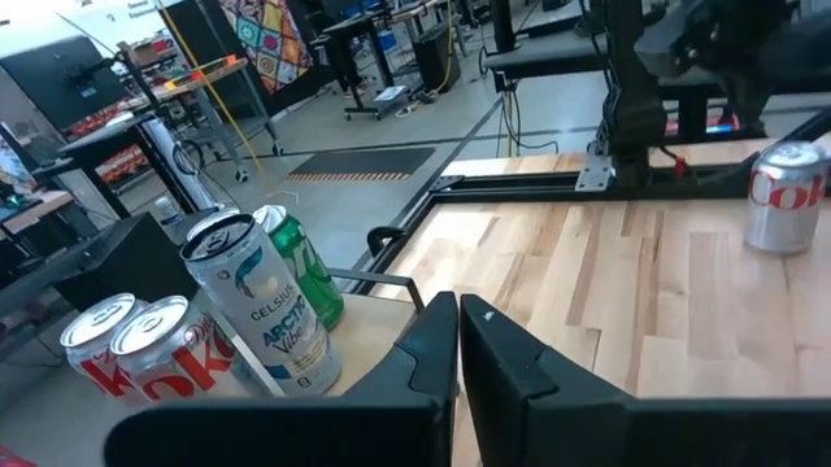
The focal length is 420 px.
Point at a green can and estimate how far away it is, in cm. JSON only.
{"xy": [281, 225], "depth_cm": 36.4}
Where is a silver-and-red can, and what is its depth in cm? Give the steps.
Pixel: (788, 174)
Edges: (780, 252), (791, 143)
Apparent size = √((791 − 780)² + (252 − 143)²) = 110 px
True size ≈ 12.6 cm
Distance = focal length × true size / apparent size = 420 × 12.6 / 110 = 48.1 cm
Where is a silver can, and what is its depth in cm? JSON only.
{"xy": [179, 358], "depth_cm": 27.9}
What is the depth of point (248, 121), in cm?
459.9
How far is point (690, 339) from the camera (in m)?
0.449
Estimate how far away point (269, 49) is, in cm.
502.3
